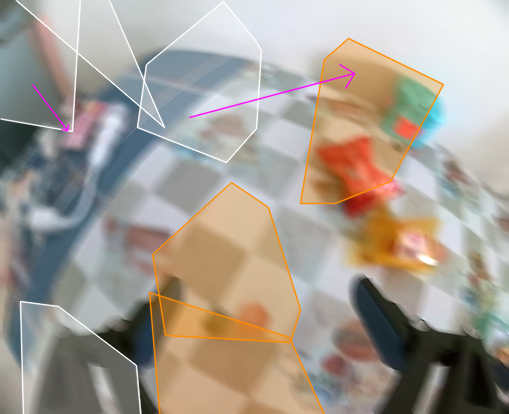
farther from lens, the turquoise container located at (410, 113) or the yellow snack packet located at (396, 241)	turquoise container
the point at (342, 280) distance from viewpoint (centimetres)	19.4
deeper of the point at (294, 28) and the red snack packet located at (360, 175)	point at (294, 28)
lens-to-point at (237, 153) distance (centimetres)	26.1
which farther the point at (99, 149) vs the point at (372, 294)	point at (99, 149)
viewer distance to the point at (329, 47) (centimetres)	29.3
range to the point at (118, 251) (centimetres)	20.1
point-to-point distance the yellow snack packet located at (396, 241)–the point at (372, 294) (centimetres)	11.1
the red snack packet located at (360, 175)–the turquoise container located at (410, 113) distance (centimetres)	15.4
